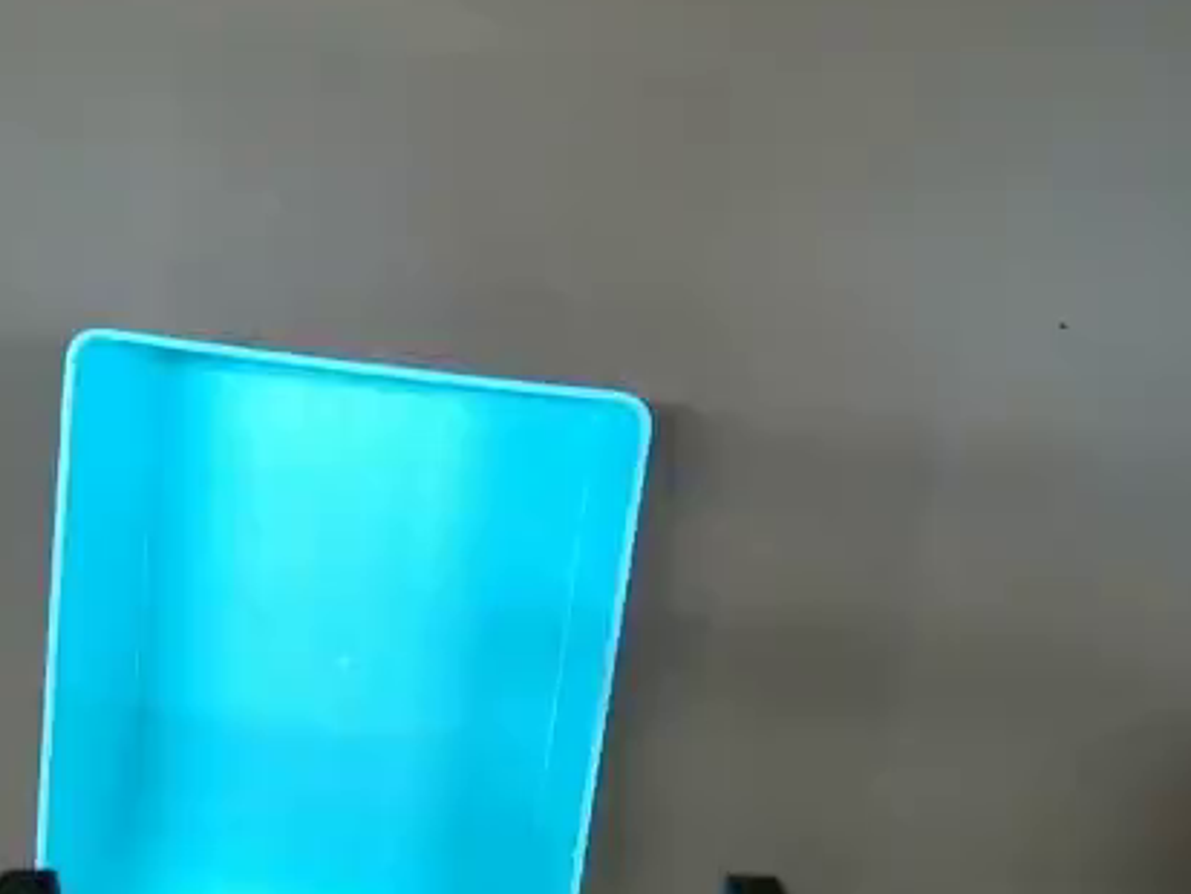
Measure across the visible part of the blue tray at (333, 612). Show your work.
Physical size ≈ 24.2 cm
Edges: (49, 678), (599, 744)
Apparent size = √((599 - 49)² + (744 - 678)²) = 554 px
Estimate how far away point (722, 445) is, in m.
0.556
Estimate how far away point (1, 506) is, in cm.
56.7
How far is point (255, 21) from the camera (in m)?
0.525
